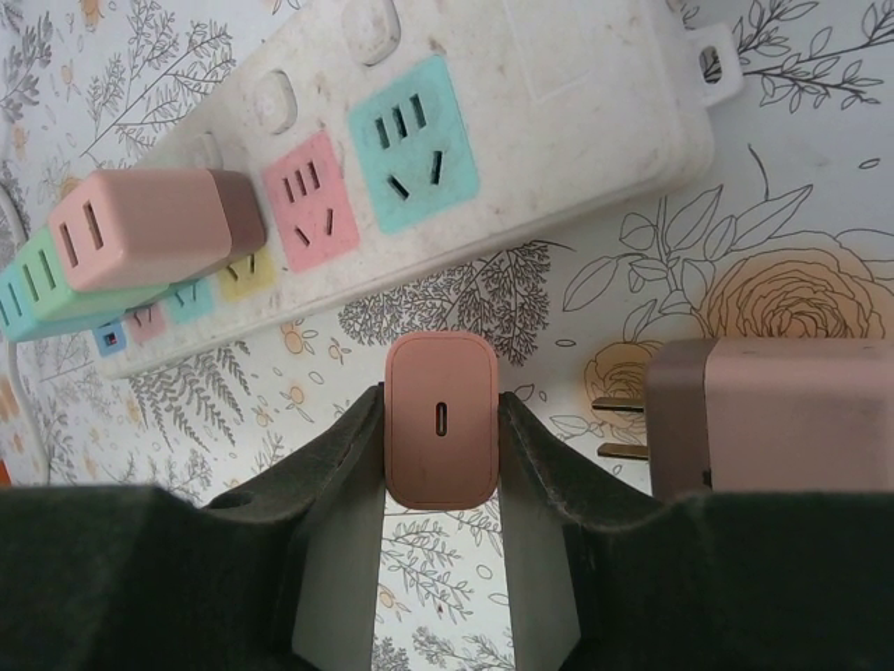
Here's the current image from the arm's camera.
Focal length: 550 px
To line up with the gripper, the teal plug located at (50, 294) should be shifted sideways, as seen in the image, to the right.
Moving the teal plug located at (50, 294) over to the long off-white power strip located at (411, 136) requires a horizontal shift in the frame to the right.
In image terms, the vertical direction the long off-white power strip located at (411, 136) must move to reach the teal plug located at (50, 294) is down.
